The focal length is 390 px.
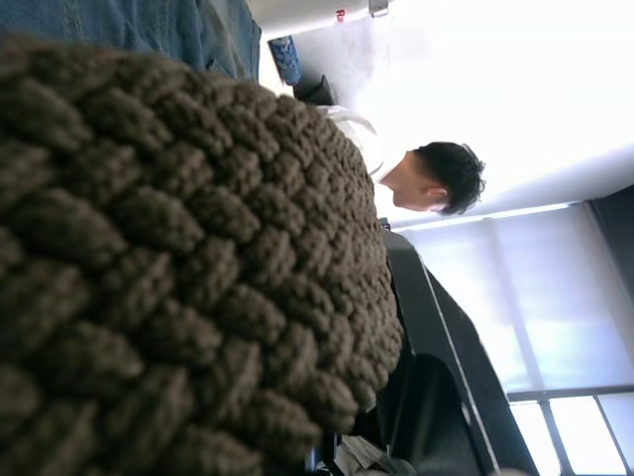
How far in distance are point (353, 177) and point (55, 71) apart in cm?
4.2

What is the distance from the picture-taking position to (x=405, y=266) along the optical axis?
0.239 feet

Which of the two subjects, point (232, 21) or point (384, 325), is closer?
point (384, 325)

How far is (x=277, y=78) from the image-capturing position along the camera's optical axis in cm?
74.7

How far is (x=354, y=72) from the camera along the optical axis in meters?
1.042

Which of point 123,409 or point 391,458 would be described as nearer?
point 123,409

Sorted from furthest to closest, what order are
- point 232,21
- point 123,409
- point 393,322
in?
point 232,21, point 393,322, point 123,409

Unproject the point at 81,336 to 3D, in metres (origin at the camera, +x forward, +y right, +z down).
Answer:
(0.039, -0.024, 0.010)

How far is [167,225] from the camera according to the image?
45 mm

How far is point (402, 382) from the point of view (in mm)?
61

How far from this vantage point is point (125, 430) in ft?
0.129

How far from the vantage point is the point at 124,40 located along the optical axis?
0.237 meters

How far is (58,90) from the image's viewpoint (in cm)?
4.1

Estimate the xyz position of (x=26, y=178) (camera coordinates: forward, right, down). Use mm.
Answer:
(39, -30, -6)

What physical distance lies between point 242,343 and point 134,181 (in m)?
0.023

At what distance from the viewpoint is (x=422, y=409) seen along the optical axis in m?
0.061

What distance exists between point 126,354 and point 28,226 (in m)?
0.016

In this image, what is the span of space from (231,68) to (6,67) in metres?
0.417

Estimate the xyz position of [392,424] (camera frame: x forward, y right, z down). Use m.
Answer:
(0.063, 0.013, 0.031)

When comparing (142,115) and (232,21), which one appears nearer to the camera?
(142,115)

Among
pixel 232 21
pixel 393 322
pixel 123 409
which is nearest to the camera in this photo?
pixel 123 409
